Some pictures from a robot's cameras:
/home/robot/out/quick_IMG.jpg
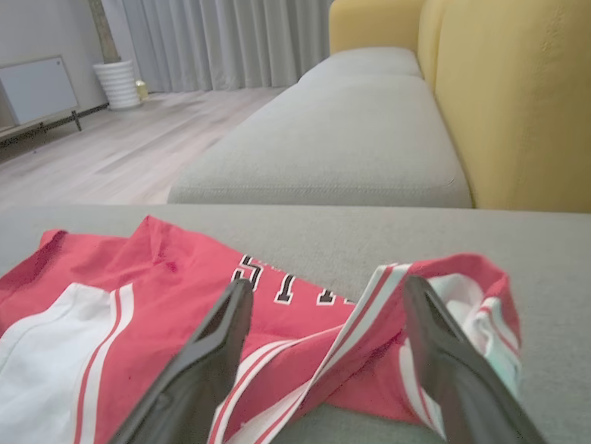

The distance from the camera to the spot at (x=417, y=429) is 19.7 cm.
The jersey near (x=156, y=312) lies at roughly 27.2 cm from the camera.
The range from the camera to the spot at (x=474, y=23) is 80.3 cm.
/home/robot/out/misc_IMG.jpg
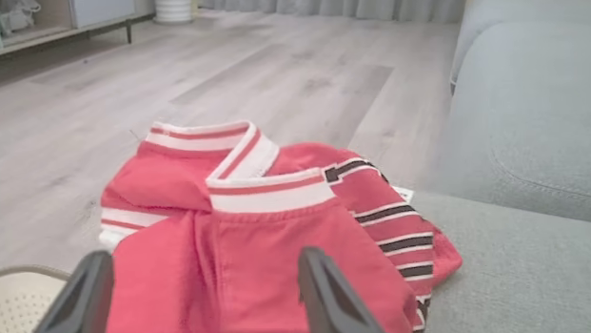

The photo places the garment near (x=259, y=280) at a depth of 21.6 cm.
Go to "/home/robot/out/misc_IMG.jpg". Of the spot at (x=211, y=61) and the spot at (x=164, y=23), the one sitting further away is the spot at (x=164, y=23).
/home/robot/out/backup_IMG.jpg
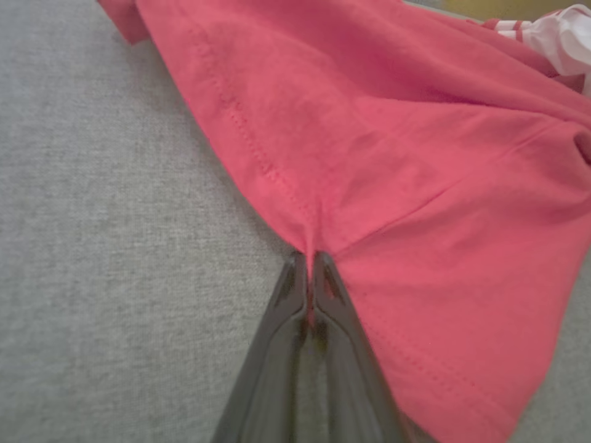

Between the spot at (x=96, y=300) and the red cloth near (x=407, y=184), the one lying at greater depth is the red cloth near (x=407, y=184).
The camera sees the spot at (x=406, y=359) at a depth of 8.8 cm.
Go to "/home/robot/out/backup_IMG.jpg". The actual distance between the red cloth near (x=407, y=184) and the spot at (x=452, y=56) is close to 7.7 cm.
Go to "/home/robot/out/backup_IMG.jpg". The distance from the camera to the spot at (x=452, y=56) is 14.0 cm.
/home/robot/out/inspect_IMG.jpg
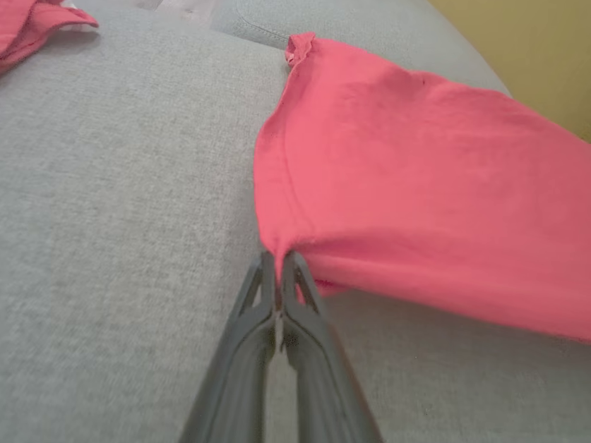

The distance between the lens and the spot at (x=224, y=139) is 20.9 cm.
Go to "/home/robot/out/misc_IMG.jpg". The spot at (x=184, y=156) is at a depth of 30.8 cm.
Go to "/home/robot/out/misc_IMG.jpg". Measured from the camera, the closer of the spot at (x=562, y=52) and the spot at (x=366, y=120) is the spot at (x=562, y=52).
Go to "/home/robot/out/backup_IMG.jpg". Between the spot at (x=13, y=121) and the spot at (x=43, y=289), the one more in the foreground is the spot at (x=43, y=289).
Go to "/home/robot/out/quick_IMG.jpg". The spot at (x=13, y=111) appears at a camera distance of 236.2 cm.
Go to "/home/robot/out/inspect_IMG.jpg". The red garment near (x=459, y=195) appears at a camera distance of 21.2 cm.
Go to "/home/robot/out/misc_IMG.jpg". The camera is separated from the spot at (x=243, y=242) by 22.2 cm.
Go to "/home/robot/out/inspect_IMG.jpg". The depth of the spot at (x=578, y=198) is 24.0 cm.
